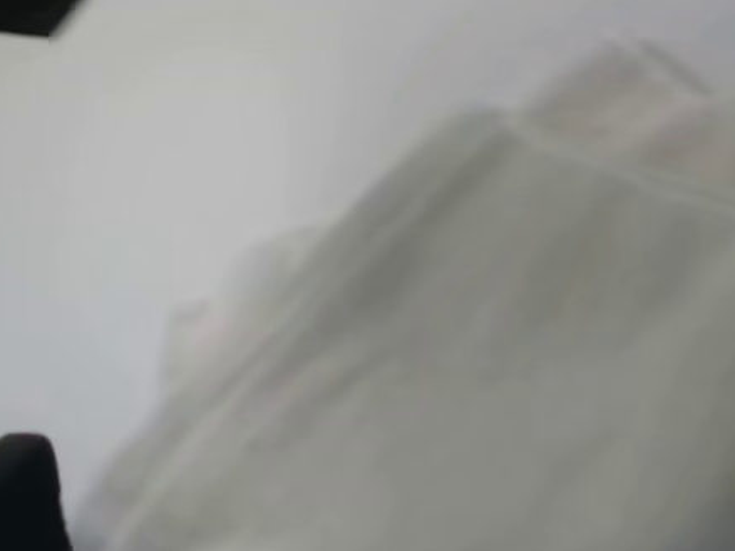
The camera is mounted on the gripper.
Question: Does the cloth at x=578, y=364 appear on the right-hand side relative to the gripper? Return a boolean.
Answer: True

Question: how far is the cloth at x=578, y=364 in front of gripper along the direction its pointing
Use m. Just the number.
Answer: 0.178

